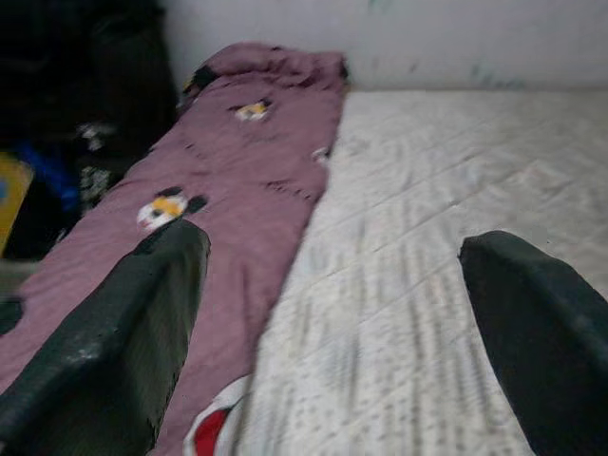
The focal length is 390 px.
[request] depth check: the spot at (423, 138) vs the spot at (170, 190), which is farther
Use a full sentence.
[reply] Between the spot at (423, 138) and the spot at (170, 190), the greater distance from the camera belongs to the spot at (423, 138).
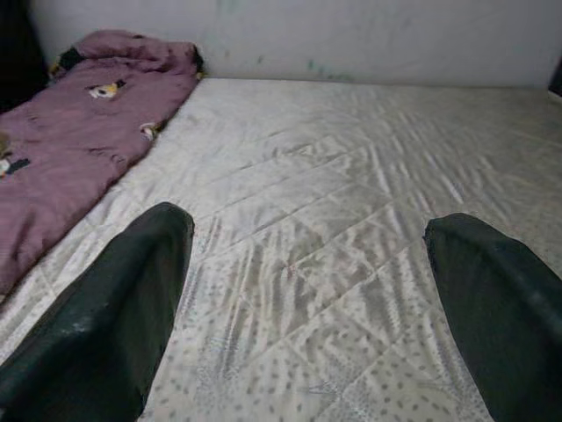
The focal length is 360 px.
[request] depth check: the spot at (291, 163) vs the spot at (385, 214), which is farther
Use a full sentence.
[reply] Between the spot at (291, 163) and the spot at (385, 214), the greater distance from the camera belongs to the spot at (291, 163).
